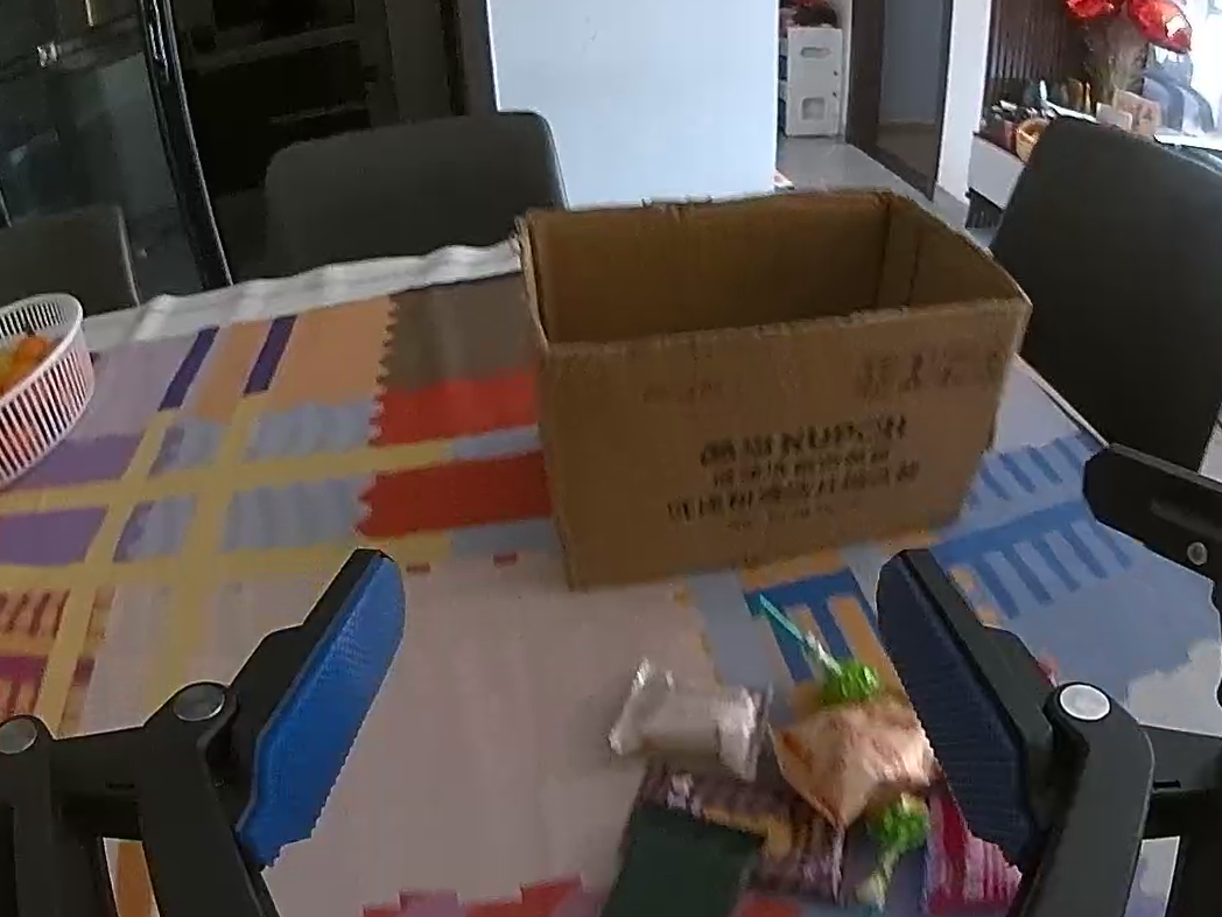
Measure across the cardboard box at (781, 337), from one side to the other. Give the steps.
True size ≈ 20.3 cm
Edges: (766, 197), (804, 552)
Size in pixels = √((804 - 766)² + (552 - 197)²) = 357 px
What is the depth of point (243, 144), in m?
2.984
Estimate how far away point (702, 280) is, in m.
0.427
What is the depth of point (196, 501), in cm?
41.6
